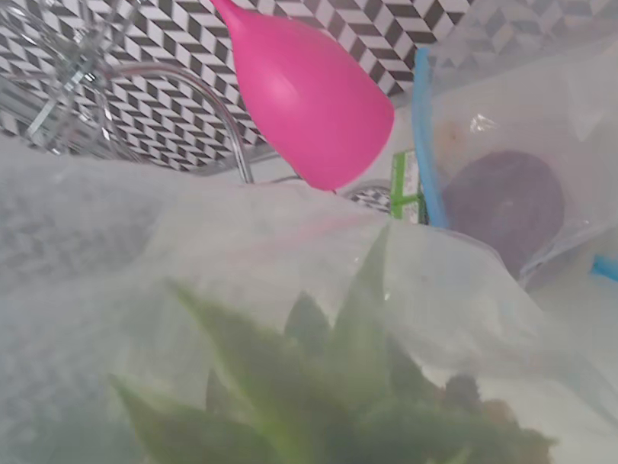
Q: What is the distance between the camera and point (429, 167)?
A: It's roughly 16 in from the lens.
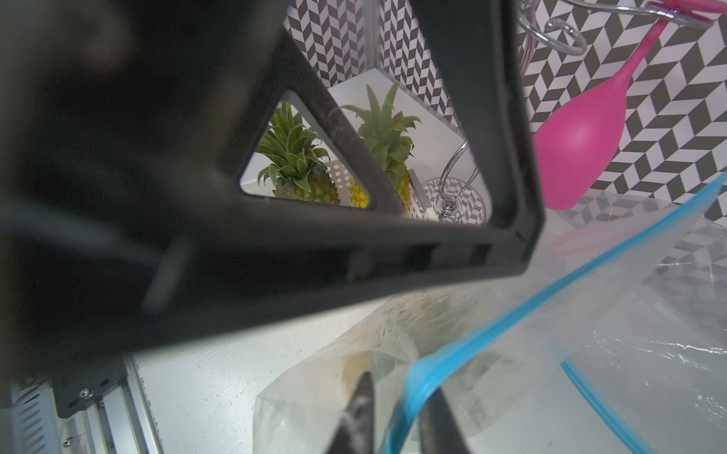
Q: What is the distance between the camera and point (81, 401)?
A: It's roughly 13 in from the lens.
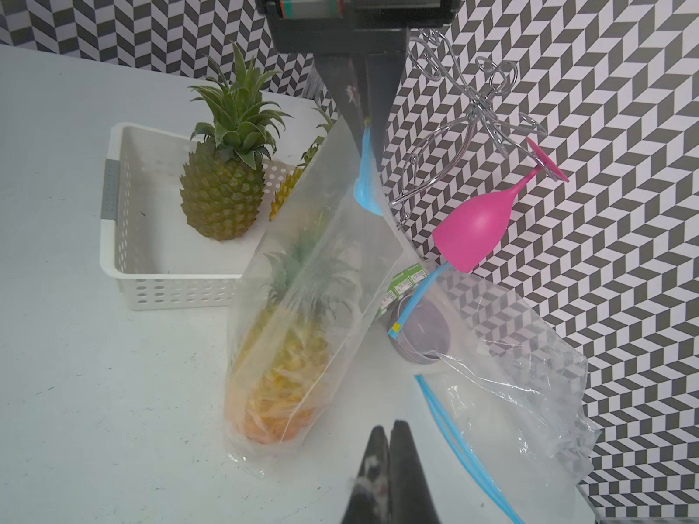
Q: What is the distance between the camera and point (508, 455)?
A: It's roughly 16 in from the lens.
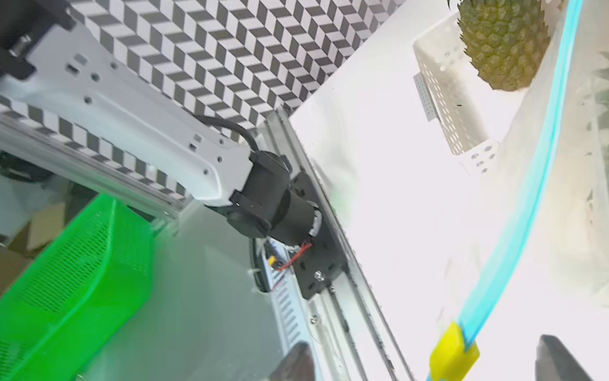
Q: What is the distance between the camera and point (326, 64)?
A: It's roughly 29 in from the lens.
